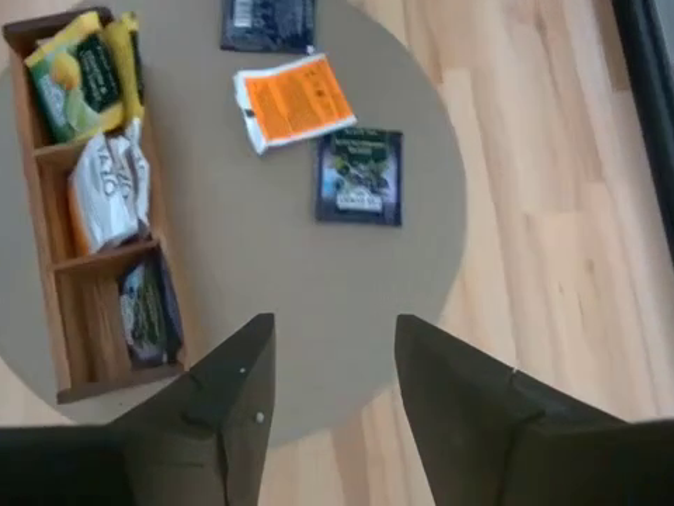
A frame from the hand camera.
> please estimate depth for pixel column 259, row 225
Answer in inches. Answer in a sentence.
Looking through the camera, pixel column 259, row 225 is about 13.0 inches away.
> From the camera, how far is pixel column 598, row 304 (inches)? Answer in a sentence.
Pixel column 598, row 304 sits 13.8 inches from the camera.
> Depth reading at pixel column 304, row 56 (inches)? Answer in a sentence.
The depth of pixel column 304, row 56 is 14.2 inches.
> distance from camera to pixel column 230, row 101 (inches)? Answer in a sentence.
Seen from the camera, pixel column 230, row 101 lies at a depth of 13.7 inches.
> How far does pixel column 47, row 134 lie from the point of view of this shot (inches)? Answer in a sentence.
Pixel column 47, row 134 appears at a camera distance of 11.4 inches.
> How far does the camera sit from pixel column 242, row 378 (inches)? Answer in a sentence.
In this image, the depth of pixel column 242, row 378 is roughly 2.7 inches.
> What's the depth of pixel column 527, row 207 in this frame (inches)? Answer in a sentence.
The camera sees pixel column 527, row 207 at a depth of 14.2 inches.
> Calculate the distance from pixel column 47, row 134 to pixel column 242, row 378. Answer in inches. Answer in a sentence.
The actual distance between pixel column 47, row 134 and pixel column 242, row 378 is close to 11.9 inches.
